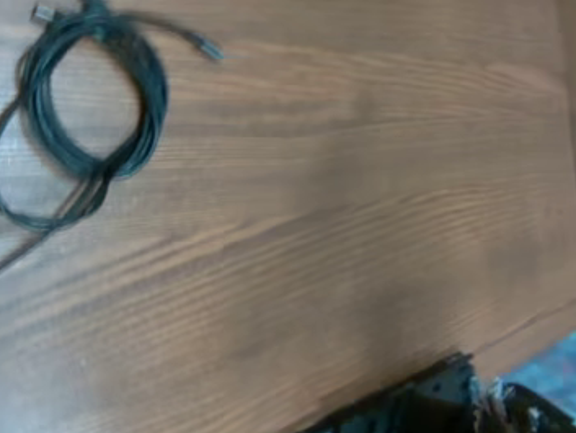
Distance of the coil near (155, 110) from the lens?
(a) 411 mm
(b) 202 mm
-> a
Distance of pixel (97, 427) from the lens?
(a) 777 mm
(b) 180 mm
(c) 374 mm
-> c
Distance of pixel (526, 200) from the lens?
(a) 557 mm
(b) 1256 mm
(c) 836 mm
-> c
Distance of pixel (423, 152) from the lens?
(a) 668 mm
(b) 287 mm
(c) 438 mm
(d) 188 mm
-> a
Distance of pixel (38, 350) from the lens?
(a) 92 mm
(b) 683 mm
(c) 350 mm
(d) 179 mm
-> c
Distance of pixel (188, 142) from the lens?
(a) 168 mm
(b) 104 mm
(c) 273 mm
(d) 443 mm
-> d
